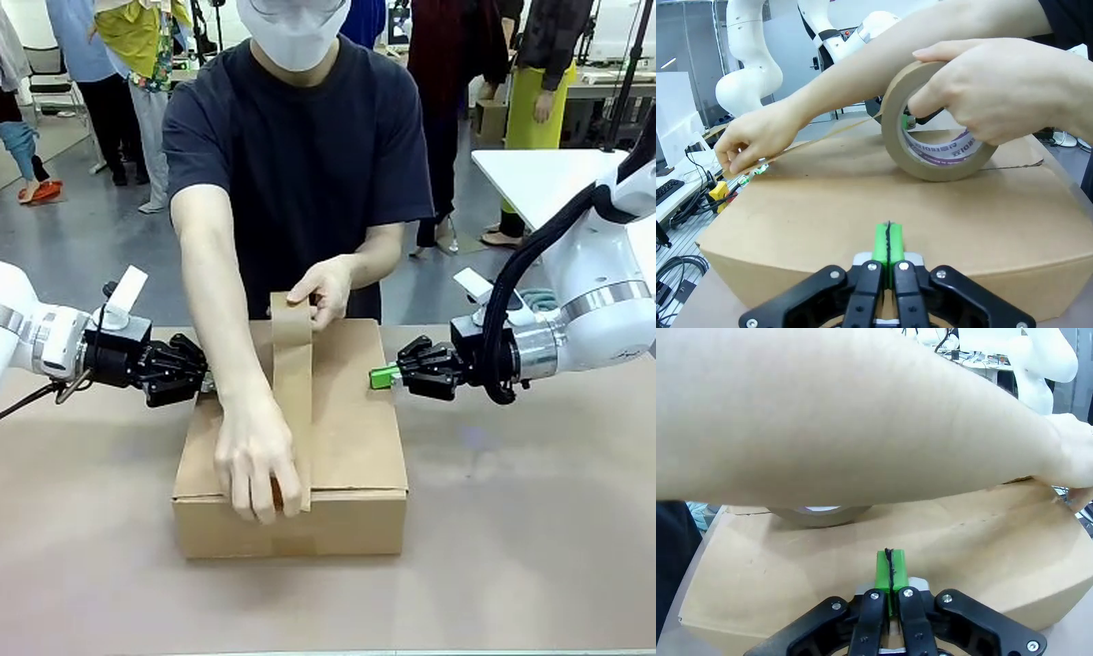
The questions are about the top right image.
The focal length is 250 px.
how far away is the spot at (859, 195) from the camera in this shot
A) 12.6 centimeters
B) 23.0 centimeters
B

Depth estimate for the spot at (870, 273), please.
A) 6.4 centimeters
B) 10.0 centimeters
B

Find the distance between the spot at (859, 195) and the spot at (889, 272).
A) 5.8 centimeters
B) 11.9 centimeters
B

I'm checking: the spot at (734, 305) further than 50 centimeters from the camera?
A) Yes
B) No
B

